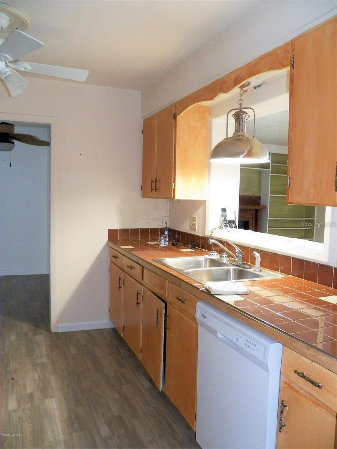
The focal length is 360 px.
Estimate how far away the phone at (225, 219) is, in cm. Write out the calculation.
Edge pixels: (225, 207), (225, 229)
True size across the view ≈ 19.1 cm
Apparent size = 229 - 207 = 22 px
Depth = focal length · true size / apparent size = 360 · 19.1 / 22 = 312.5 cm
